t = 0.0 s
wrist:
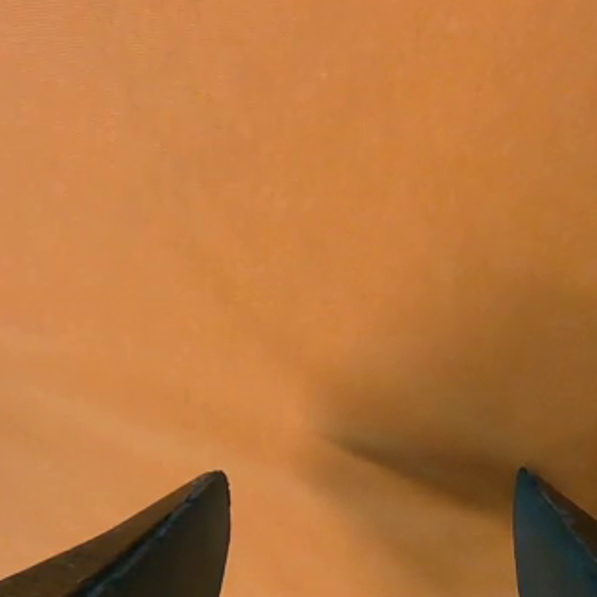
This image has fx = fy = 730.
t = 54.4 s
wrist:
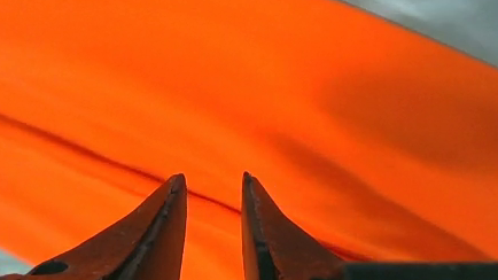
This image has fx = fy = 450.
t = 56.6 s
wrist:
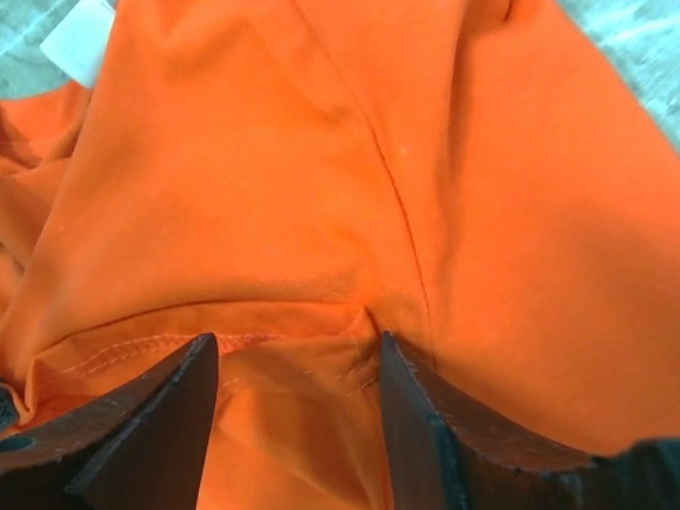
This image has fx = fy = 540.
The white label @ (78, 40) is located 11.4 cm from the end effector's fingertips.
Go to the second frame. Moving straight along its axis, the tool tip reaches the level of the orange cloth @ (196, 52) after 7.4 cm.
